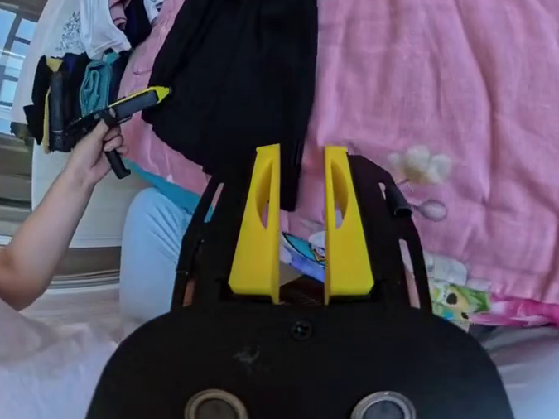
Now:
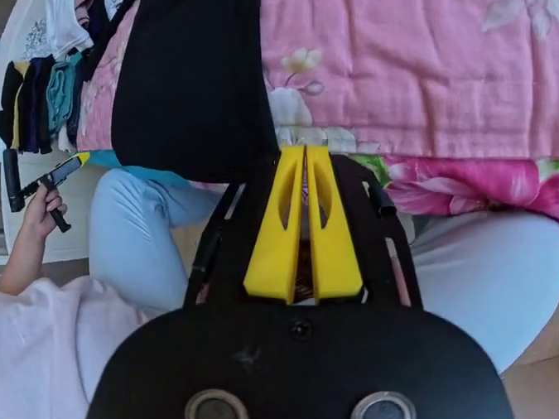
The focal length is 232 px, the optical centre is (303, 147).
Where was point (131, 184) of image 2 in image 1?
[168, 211]
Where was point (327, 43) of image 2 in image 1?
[460, 148]
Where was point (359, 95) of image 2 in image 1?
[491, 234]
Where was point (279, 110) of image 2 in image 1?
hidden
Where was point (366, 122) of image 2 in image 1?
[487, 261]
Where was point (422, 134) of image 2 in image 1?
[539, 280]
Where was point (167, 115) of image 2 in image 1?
[215, 170]
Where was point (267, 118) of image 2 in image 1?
hidden
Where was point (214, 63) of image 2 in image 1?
[283, 128]
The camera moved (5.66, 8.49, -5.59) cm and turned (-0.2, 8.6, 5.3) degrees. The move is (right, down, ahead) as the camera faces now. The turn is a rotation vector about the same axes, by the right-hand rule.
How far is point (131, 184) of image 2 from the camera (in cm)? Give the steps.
Same point in image 1: (168, 211)
Lens distortion: too large to triangulate
Depth ≈ 42.6 cm
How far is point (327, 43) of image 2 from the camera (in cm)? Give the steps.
Same point in image 1: (460, 148)
Lens distortion: too large to triangulate
Depth ≈ 19.5 cm
